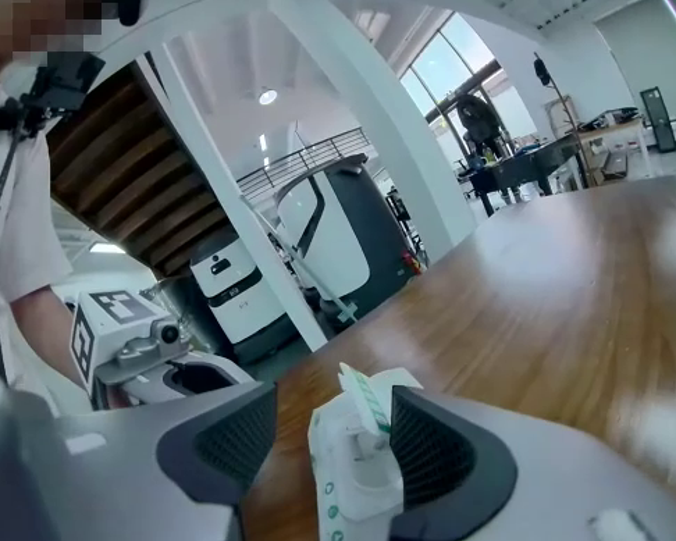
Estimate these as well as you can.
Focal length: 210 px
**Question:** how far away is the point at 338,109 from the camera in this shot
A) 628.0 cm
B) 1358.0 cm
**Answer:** A)

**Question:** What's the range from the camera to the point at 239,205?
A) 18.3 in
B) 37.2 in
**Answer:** B)

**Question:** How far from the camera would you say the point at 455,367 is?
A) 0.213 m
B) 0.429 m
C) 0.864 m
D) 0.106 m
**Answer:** A)

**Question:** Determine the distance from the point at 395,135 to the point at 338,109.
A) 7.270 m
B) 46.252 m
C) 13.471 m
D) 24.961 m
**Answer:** A)

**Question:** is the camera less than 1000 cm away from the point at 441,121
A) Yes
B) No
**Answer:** A)

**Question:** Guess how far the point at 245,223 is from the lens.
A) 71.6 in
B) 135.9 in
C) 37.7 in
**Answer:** C)

